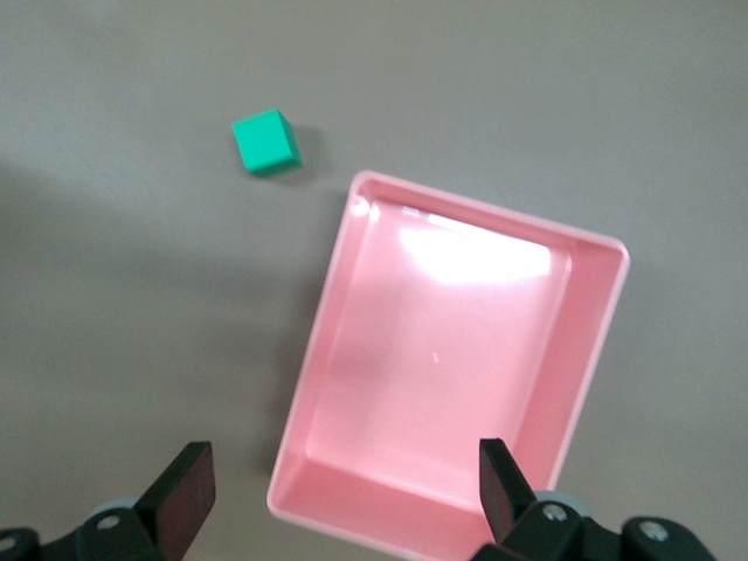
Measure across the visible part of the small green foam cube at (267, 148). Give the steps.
True size ≈ 6.0 cm
Opposite edges: (257, 115), (276, 174)
Size in pixels = √((276 − 257)² + (174 − 115)²) = 62 px
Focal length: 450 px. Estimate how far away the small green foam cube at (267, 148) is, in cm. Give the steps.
Depth = focal length × true size / size in pixels = 450 × 6.0 / 62 = 43.5 cm
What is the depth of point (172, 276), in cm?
50.9
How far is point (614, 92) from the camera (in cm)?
45.9
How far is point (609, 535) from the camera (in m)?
0.10
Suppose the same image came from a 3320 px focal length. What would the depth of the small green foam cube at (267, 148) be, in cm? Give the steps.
Depth = focal length × true size / size in pixels = 3320 × 6.0 / 62 = 321.3 cm
